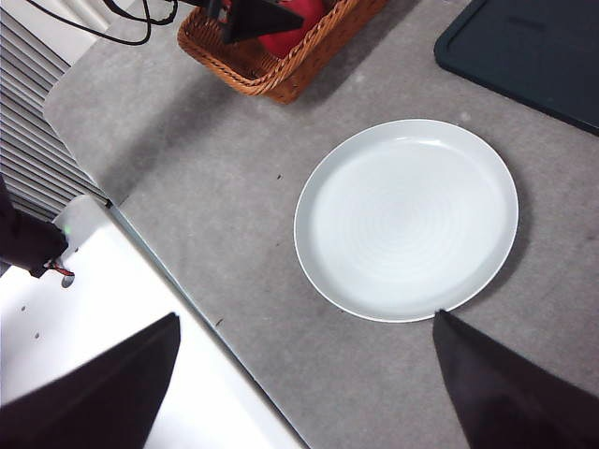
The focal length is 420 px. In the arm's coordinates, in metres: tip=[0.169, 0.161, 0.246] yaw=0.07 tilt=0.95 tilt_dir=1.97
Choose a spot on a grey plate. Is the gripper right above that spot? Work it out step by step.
Grey plate: pixel (406, 219)
Going straight down, the gripper lands at: (435, 406)
Offset right in the picture ≈ -0.002 m
Offset up in the picture ≈ 0.148 m
Picture right, in the arm's axes = (cos(yaw), sin(yaw)) = (cos(0.07), sin(0.07)) = (0.998, 0.070)
Picture up, in the arm's axes = (-sin(yaw), cos(yaw)) = (-0.070, 0.998)
Move = offset right · picture right + offset up · picture up = -0.002 · (0.998, 0.070) + 0.148 · (-0.070, 0.998) = (-0.012, 0.148) m
Goal = tip + move = (0.169, 0.161) + (-0.012, 0.148) = (0.157, 0.309) m
Distance to move = √((-0.012)² + 0.148²) = 0.148 m
Lined up (within 0.02 m)? 0.148 ≥ 0.02, so no
